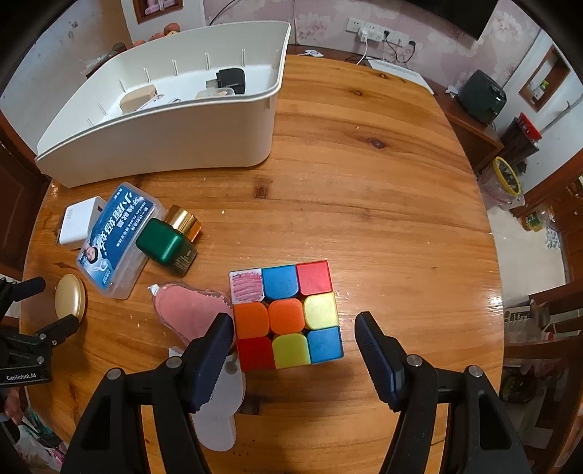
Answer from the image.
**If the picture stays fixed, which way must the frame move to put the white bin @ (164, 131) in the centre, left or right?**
Left.

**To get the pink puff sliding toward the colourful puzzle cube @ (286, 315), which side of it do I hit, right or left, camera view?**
Left.

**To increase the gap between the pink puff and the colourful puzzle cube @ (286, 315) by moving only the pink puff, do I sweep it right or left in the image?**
Left.

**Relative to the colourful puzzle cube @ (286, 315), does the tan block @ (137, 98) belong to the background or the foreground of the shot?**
The background.

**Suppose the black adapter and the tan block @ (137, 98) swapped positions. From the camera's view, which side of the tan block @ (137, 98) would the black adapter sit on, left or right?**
Left.

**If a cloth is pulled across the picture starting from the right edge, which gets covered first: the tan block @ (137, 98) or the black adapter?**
The black adapter.

